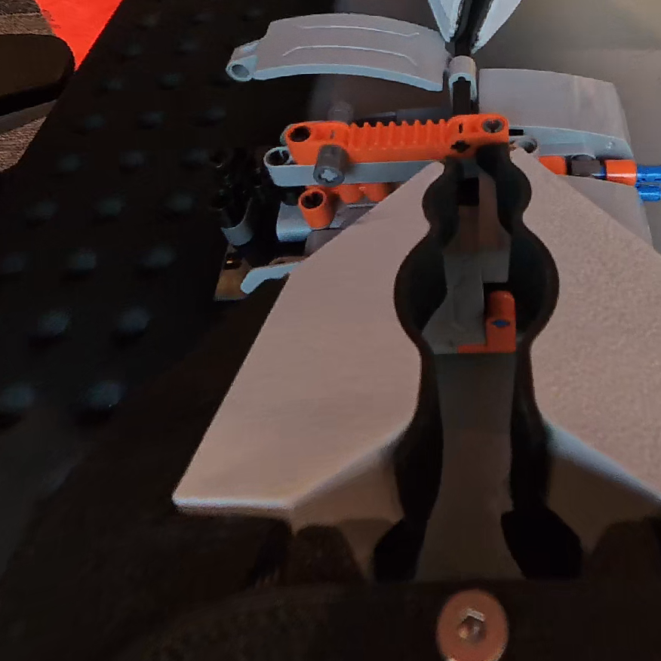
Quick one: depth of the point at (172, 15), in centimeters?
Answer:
approx. 27.1 centimeters
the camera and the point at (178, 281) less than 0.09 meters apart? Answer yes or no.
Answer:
no
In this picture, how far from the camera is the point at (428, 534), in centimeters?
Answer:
approx. 16.2 centimeters
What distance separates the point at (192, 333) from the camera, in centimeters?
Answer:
approx. 18.7 centimeters
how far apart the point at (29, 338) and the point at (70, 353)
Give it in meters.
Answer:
approx. 0.015 meters
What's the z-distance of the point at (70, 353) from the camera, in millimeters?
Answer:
approx. 194 millimeters
